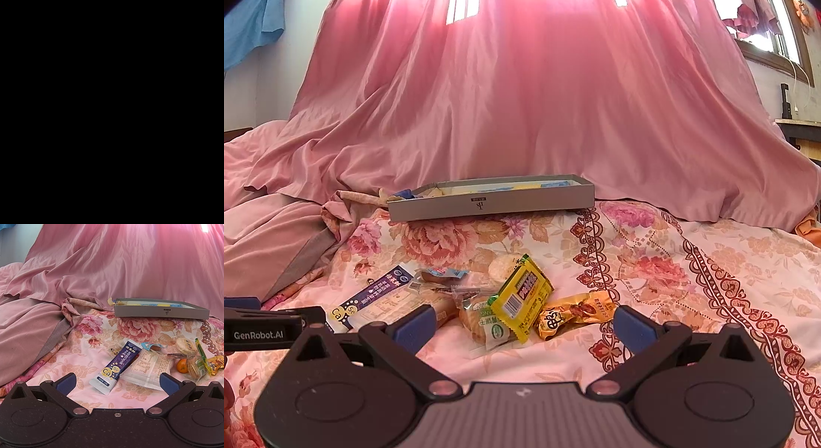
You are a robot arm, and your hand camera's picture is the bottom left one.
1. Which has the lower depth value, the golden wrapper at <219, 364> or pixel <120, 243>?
The golden wrapper at <219, 364>
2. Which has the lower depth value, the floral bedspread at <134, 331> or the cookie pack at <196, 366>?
The cookie pack
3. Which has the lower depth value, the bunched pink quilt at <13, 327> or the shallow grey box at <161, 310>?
The bunched pink quilt
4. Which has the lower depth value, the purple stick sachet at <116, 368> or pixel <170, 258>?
The purple stick sachet at <116, 368>
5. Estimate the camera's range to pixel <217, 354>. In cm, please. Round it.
Approximately 30 cm
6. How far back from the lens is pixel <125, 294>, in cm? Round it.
Approximately 61 cm
